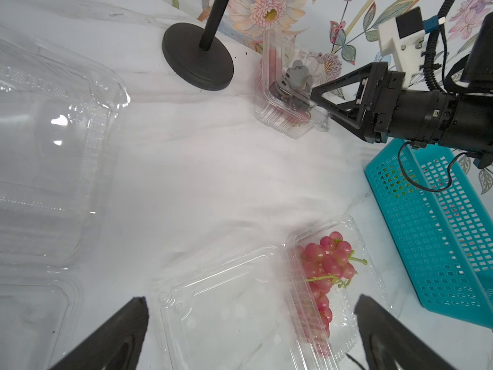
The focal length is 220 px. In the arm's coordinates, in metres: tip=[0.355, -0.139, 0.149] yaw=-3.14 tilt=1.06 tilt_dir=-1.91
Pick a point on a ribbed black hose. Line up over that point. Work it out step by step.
Ribbed black hose: pixel (432, 42)
Spot straight below the gripper: (177, 312)
Offset right in the picture ≈ 0.194 m
Offset up in the picture ≈ 0.252 m
Picture right, in the arm's axes = (cos(yaw), sin(yaw)) = (cos(-3.14), sin(-3.14)) = (-1.000, -0.002)
Picture up, in the arm's axes = (-sin(yaw), cos(yaw)) = (0.002, -1.000)
Move = offset right × picture right + offset up × picture up = 0.194 × (-1.000, -0.002) + 0.252 × (0.002, -1.000) = (-0.193, -0.252) m
Target = tip + move = (0.355, -0.139) + (-0.193, -0.252) = (0.162, -0.391) m
Distance to move = √((-0.193)² + (-0.252)²) = 0.317 m
Already lined up (within 0.02 m)? 0.317 ≥ 0.02, so no
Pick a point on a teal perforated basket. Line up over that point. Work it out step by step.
Teal perforated basket: pixel (466, 276)
Spot straight below the gripper: (177, 312)
Offset right in the picture ≈ 0.395 m
Offset up in the picture ≈ 0.043 m
Picture right, in the arm's axes = (cos(yaw), sin(yaw)) = (cos(-3.14), sin(-3.14)) = (-1.000, -0.002)
Picture up, in the arm's axes = (-sin(yaw), cos(yaw)) = (0.002, -1.000)
Move = offset right × picture right + offset up × picture up = 0.395 × (-1.000, -0.002) + 0.043 × (0.002, -1.000) = (-0.395, -0.044) m
Target = tip + move = (0.355, -0.139) + (-0.395, -0.044) = (-0.040, -0.183) m
Distance to move = √((-0.395)² + (-0.044)²) = 0.397 m
Already lined up (within 0.02 m)? 0.397 ≥ 0.02, so no
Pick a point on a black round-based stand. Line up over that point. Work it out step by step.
Black round-based stand: pixel (196, 55)
Spot straight below the gripper: (177, 312)
Offset right in the picture ≈ -0.029 m (as if seen from straight overhead; perspective puts the point's pixel right of the landing spot)
Offset up in the picture ≈ 0.308 m
Picture right, in the arm's axes = (cos(yaw), sin(yaw)) = (cos(-3.14), sin(-3.14)) = (-1.000, -0.002)
Picture up, in the arm's axes = (-sin(yaw), cos(yaw)) = (0.002, -1.000)
Move = offset right × picture right + offset up × picture up = -0.029 × (-1.000, -0.002) + 0.308 × (0.002, -1.000) = (0.030, -0.308) m
Target = tip + move = (0.355, -0.139) + (0.030, -0.308) = (0.385, -0.447) m
Distance to move = √(0.030² + (-0.308)²) = 0.309 m
Already lined up (within 0.02 m)? 0.309 ≥ 0.02, so no
